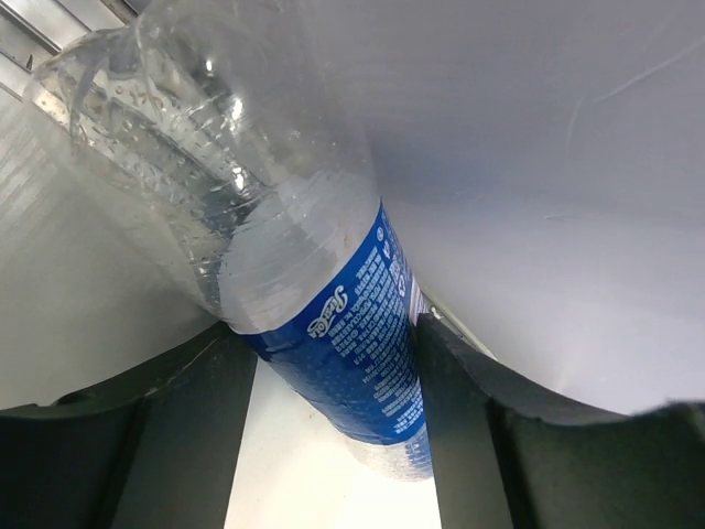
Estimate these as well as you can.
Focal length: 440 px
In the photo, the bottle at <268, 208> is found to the left of the gripper.
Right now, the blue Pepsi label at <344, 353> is four centimetres from the gripper tips.
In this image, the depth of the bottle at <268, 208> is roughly nine centimetres.
